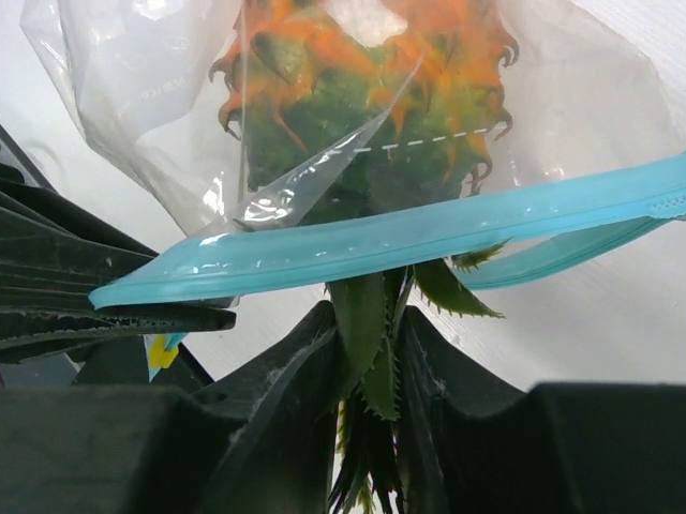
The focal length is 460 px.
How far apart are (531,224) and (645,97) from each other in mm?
199

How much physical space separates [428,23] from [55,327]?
12.4 centimetres

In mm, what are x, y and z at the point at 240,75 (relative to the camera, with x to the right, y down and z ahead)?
(-28, -50, 130)

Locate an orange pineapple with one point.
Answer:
(353, 75)

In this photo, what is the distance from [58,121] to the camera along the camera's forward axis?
0.433 metres

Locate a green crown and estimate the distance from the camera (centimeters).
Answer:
(366, 333), 11.2 centimeters

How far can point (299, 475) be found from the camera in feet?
0.235

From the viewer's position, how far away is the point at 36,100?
445 mm

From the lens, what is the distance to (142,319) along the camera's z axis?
115mm

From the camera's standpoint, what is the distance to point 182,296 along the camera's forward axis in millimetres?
106

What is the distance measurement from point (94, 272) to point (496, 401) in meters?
0.093

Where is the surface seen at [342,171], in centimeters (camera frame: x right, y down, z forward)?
(0.0, -2.2, 11.8)

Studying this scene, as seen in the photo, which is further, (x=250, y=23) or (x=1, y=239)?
(x=250, y=23)

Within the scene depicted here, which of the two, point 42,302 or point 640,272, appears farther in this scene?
point 640,272

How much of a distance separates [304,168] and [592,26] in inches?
9.01

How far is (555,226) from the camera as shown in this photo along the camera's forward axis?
0.333 ft

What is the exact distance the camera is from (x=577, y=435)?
31 millimetres

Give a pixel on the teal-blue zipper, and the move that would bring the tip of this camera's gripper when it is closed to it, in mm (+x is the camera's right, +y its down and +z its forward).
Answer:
(406, 229), offset (6, -24, -50)

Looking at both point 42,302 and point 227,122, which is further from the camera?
point 227,122

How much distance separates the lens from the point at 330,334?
0.364 ft
